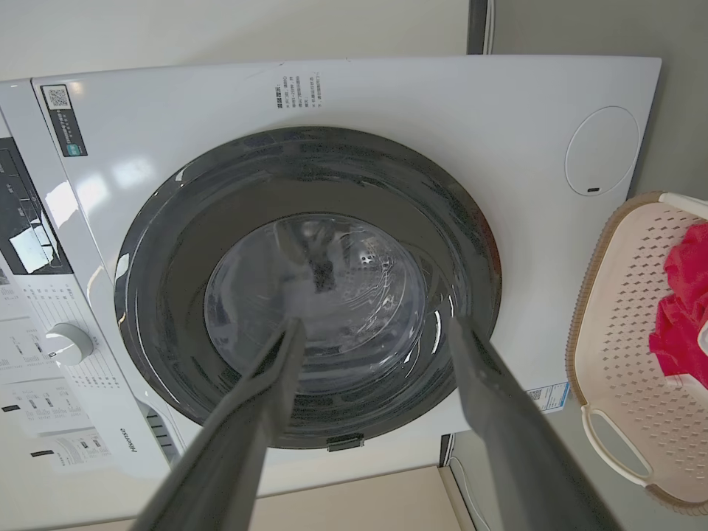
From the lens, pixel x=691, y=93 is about 38.7 cm away.
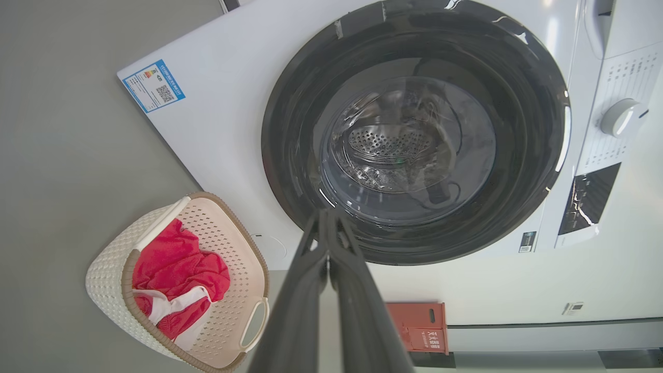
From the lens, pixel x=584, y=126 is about 35.9 cm away.
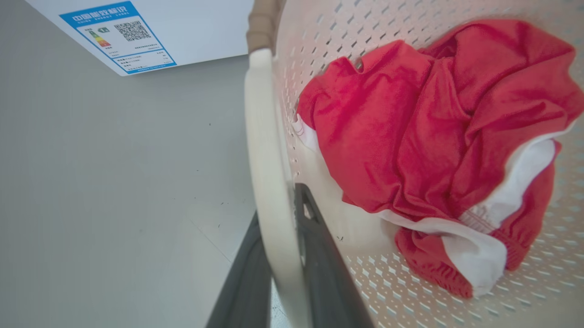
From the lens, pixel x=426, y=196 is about 18.0 cm away.
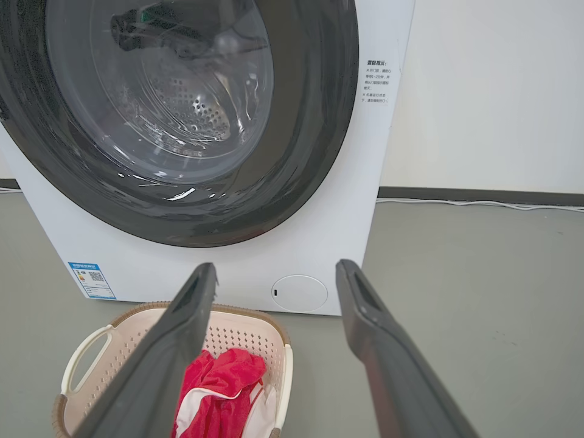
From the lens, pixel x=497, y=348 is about 57.7 cm away.
